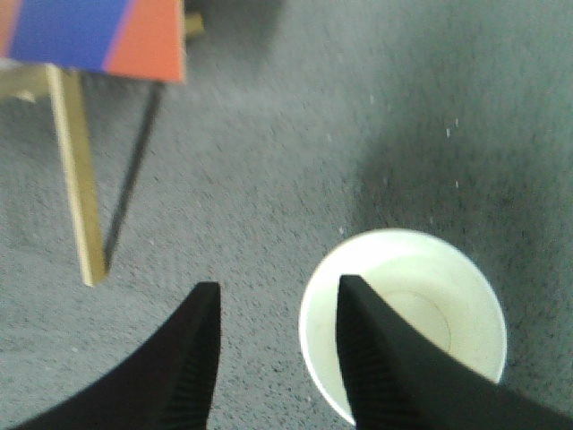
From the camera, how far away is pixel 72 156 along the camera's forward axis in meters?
0.33

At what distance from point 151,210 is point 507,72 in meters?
0.32

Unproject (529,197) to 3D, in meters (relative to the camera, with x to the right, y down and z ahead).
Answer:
(0.178, 0.001, 0.315)

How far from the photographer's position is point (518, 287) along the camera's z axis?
0.978 ft

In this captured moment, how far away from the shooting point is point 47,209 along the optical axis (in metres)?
0.43

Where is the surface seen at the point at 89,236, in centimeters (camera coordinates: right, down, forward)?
(-15.1, 3.2, 35.9)

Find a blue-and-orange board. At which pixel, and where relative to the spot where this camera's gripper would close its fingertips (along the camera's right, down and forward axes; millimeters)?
[90, 37], offset (-115, -128, 154)

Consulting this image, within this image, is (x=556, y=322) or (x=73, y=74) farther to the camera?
(x=73, y=74)

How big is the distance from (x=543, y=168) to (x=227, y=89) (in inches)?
10.65

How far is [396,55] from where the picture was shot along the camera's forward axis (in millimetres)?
384

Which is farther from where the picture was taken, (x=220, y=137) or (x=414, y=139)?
(x=220, y=137)

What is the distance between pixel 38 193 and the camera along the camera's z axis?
1.444ft

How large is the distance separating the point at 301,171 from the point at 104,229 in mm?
186

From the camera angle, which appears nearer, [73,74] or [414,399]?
[414,399]

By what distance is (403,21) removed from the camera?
39.5cm

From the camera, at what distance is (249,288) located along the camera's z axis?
1.144ft

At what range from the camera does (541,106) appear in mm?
335

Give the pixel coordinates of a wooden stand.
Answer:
[76, 179]

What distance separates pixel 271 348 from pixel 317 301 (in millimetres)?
139
